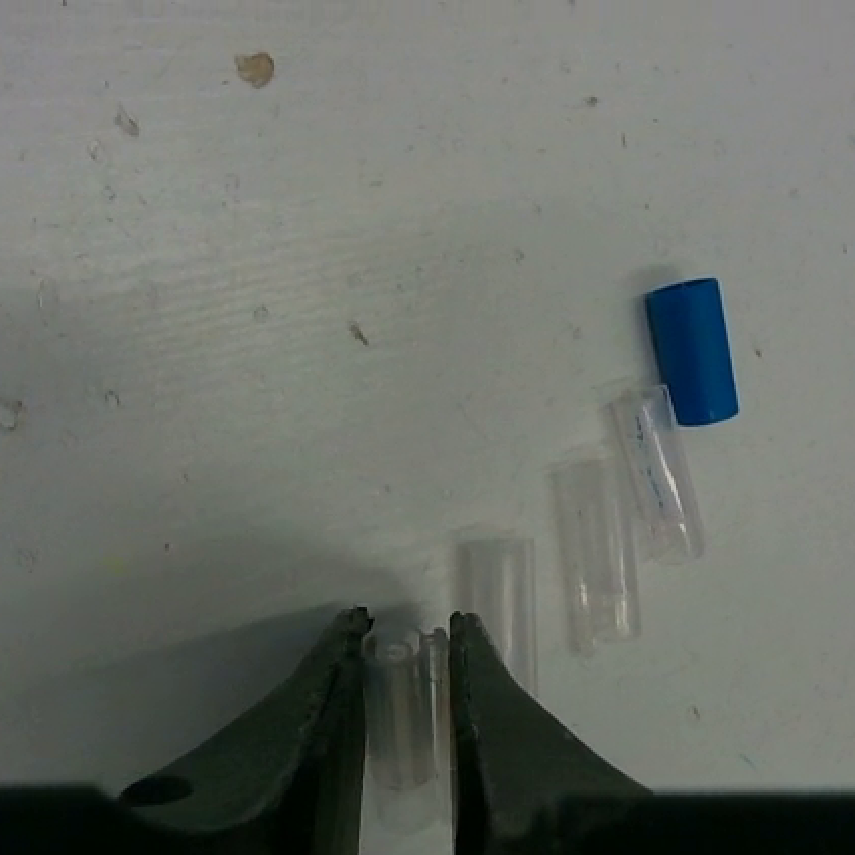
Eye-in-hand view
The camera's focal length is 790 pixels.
The side-to-side move that centers the gripper on the blue cap at <684, 313> is 2.2 inches to the right.
The approach depth from the fingertips to the blue cap at <684, 313> is about 2.4 inches.
